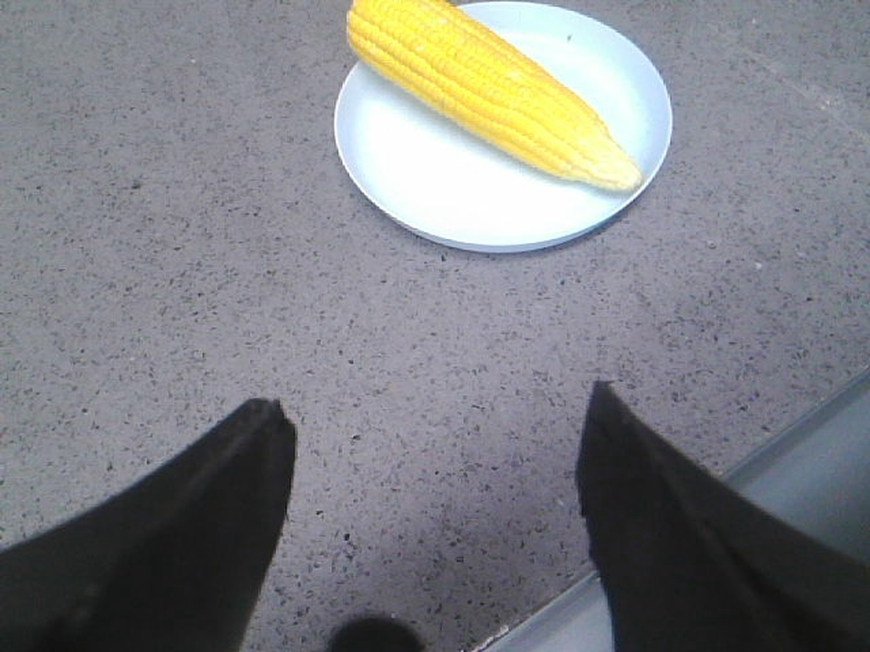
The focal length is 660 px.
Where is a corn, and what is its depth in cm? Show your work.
Pixel: (427, 46)
Opposite edges: (472, 130), (522, 53)
Size in the image = sqrt((522 - 472)^2 + (130 - 53)^2) = 92 px
True size ≈ 4.6 cm
Depth = focal length * true size / size in the image = 660 * 4.6 / 92 = 33.0 cm
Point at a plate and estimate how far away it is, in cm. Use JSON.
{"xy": [445, 184], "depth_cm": 36.4}
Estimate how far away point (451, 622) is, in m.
0.26
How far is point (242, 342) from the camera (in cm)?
32.4
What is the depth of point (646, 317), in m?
0.32
